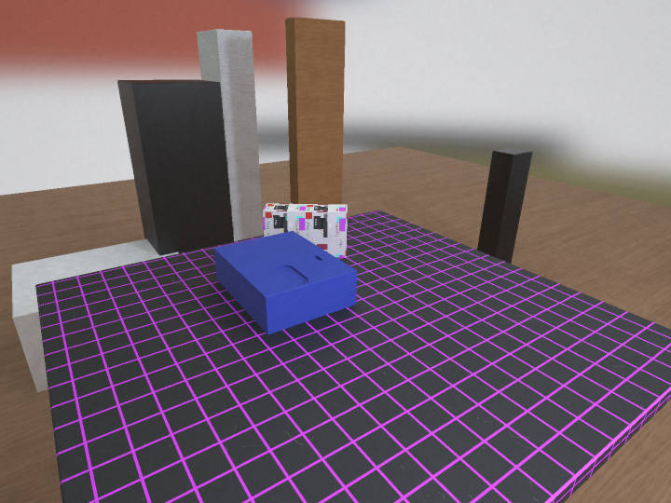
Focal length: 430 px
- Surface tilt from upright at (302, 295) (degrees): 0
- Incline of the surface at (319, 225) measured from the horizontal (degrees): 90
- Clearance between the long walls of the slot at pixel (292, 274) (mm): 28
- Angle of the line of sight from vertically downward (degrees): 66
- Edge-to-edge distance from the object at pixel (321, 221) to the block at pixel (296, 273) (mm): 13
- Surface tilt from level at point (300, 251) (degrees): 0
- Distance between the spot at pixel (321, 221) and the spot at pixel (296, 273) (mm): 198
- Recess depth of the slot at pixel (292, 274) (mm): 4
